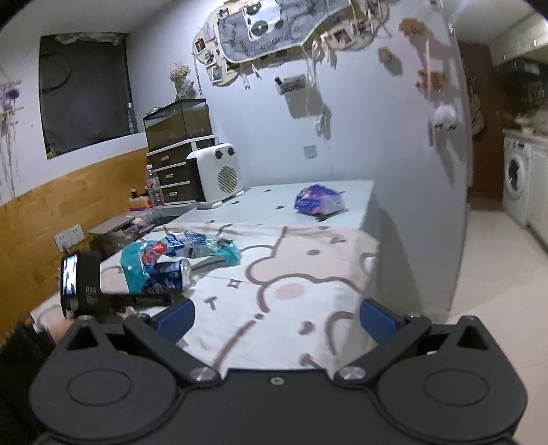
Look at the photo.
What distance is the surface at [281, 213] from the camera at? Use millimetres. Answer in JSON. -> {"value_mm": 770}
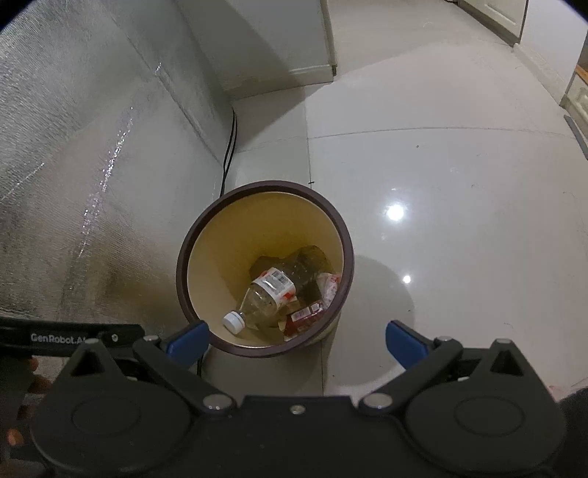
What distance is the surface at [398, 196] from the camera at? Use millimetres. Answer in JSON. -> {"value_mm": 632}
